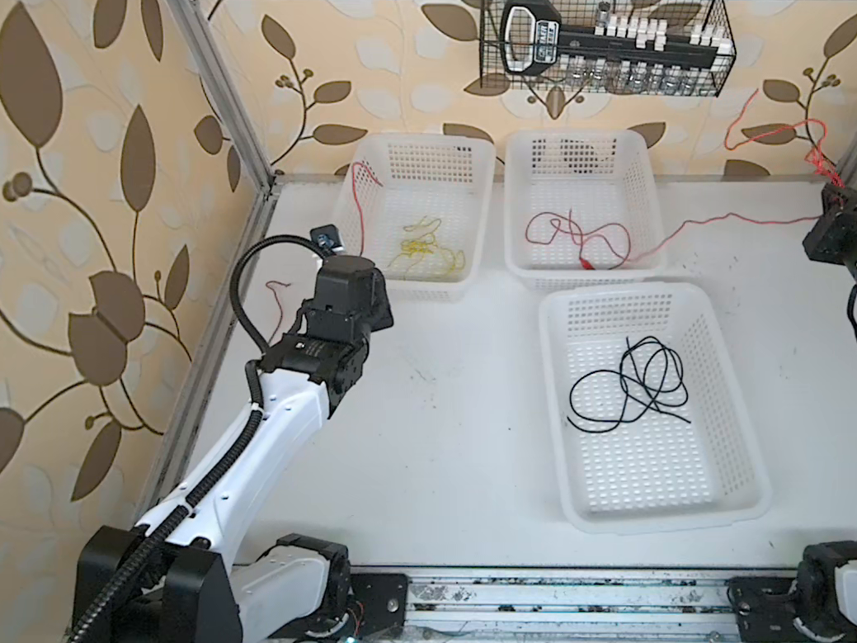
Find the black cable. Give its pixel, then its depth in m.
(647, 379), 0.933 m
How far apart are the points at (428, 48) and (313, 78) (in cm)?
22.7
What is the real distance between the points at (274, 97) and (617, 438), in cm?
84.2
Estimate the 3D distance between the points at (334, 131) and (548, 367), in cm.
64.1
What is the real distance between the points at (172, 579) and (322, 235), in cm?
39.5
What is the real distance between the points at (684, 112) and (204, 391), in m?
0.954
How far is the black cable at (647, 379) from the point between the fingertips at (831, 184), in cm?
40.1
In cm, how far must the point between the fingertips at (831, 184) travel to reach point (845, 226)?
10.6
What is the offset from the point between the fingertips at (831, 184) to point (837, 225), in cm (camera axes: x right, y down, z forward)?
-4.0, 4.9, -8.8
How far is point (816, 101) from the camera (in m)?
1.111
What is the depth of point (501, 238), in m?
1.000
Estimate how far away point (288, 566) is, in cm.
60.1
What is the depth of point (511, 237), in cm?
100.9
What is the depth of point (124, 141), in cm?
84.4
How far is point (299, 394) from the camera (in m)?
0.548
